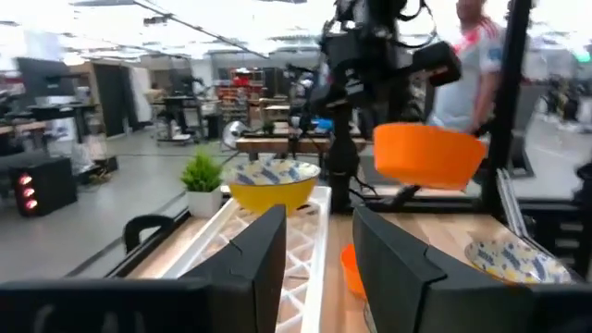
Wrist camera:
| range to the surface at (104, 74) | 15.9 ft |
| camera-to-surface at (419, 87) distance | 1.3 ft |
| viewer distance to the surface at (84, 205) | 11.1 ft |
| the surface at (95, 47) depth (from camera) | 16.1 ft |
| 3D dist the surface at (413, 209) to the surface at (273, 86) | 14.8 ft |
